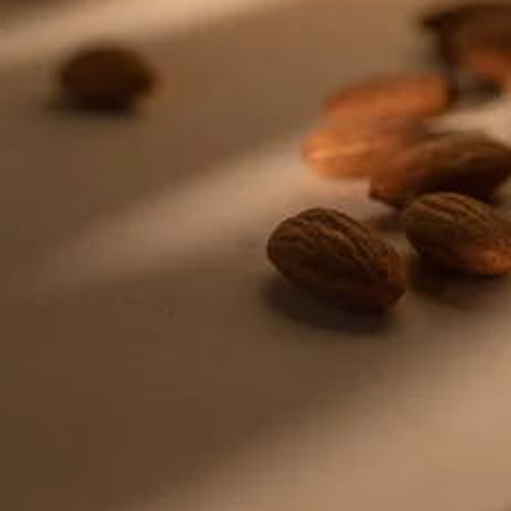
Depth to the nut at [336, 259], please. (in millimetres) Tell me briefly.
386 millimetres.
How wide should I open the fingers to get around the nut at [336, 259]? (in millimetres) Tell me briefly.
Maybe 11 millimetres.
